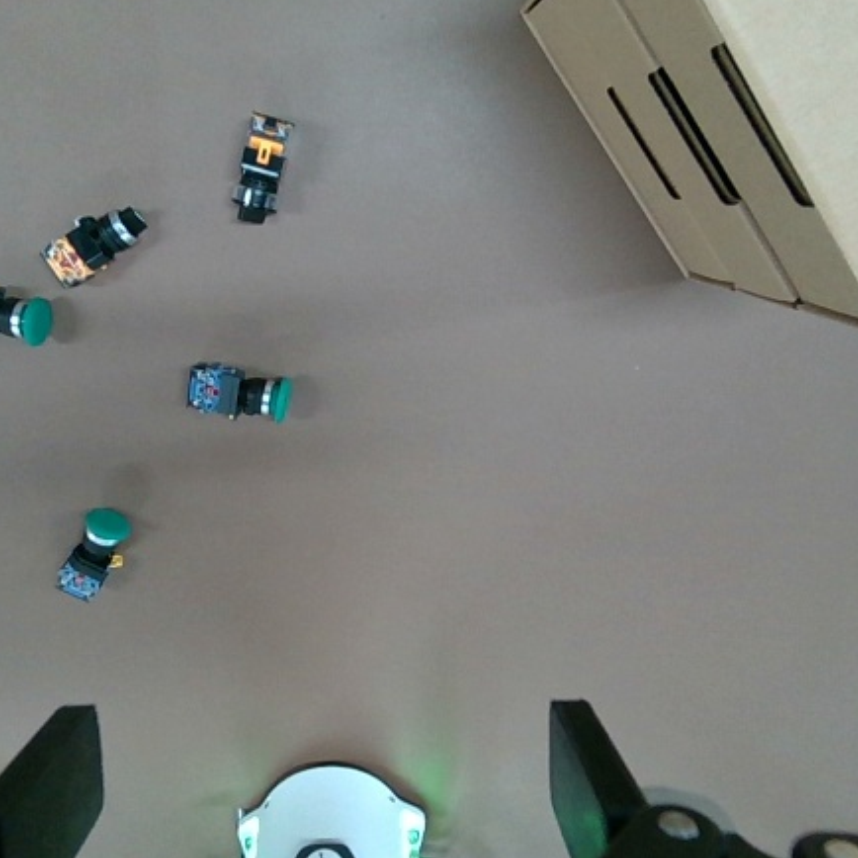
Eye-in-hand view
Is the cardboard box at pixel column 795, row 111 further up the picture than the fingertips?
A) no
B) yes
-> B
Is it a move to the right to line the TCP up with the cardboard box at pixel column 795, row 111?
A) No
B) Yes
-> B
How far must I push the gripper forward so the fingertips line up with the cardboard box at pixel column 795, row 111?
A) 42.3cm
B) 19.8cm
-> B
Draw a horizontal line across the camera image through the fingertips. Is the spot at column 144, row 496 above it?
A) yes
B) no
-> A
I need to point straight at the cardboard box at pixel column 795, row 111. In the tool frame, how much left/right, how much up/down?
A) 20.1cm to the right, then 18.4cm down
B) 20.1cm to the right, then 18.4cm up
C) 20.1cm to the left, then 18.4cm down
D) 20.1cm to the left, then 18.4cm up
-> B
